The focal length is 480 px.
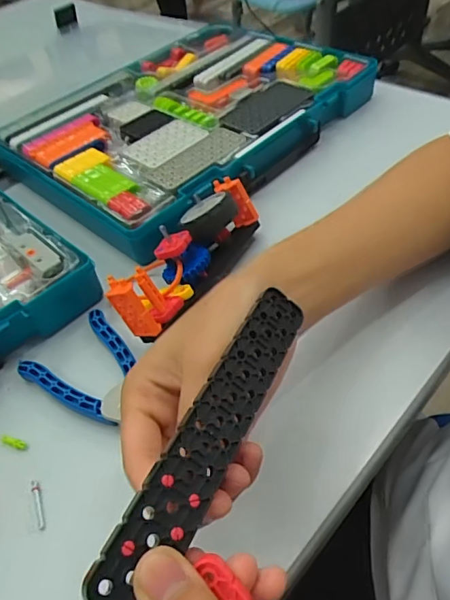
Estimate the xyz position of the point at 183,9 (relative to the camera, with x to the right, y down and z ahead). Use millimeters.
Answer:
(-205, -1424, 2337)

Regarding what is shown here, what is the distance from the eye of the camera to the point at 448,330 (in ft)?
1.107

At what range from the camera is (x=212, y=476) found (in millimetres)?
184

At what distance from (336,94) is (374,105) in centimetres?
7.0

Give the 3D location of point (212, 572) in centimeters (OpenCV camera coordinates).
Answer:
(-0.4, 9.3, 16.3)

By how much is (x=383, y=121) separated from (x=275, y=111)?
0.147 metres

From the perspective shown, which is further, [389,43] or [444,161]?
[389,43]

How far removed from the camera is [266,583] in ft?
0.559

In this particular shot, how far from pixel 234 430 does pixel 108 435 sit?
0.476ft

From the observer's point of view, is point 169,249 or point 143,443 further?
point 169,249

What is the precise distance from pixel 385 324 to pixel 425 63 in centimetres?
168.0

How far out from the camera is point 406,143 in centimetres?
54.1

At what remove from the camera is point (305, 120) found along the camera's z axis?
0.472 metres

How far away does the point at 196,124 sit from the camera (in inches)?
18.96

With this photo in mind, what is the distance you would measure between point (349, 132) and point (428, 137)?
0.325 ft

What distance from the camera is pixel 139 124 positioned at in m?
0.490

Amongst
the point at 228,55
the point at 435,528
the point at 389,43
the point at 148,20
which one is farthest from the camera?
the point at 389,43

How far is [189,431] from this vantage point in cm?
18.8

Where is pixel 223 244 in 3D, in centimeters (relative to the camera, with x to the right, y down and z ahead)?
(-0.1, -4.6, 39.1)

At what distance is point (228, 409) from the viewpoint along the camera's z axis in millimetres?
200

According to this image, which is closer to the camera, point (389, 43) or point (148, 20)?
point (148, 20)

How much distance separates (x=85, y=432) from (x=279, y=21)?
1939mm

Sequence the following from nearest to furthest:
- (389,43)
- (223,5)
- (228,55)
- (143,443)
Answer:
1. (143,443)
2. (228,55)
3. (389,43)
4. (223,5)
